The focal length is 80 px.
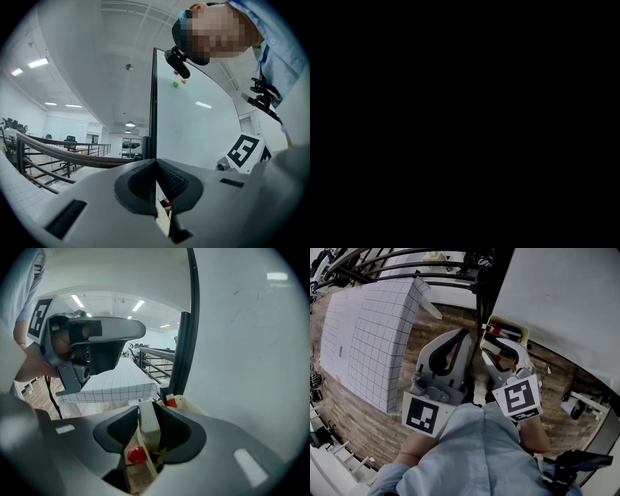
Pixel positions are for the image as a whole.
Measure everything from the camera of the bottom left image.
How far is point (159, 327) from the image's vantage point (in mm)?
4392

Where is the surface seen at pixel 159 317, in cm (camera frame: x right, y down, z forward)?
(28.0, -339.6, 403.9)

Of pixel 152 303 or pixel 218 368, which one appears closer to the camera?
pixel 218 368

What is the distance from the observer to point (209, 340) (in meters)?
0.098

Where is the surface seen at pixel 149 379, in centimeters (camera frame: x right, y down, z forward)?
(-5.7, 7.5, 74.5)

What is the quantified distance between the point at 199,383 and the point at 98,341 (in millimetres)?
163

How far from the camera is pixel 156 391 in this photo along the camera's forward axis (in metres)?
0.754

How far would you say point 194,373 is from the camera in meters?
0.131

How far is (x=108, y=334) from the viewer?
0.073 meters

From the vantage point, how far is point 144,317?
398.7 cm

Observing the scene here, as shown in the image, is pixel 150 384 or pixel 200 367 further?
pixel 150 384

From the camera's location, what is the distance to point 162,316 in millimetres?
4010

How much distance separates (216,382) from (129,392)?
2.014 ft

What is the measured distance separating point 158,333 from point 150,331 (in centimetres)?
49.3

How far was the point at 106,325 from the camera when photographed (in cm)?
6.9

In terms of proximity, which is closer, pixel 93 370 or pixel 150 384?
pixel 93 370

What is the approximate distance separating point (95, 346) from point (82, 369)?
4.0 centimetres

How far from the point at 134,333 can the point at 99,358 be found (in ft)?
0.234

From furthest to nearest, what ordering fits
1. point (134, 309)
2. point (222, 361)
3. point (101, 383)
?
point (134, 309)
point (101, 383)
point (222, 361)

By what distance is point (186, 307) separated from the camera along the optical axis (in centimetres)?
162.2

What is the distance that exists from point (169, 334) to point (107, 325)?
5248 millimetres

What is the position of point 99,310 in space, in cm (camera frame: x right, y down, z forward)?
(-326.1, -363.6, 306.8)

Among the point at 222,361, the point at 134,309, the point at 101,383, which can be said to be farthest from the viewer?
the point at 134,309
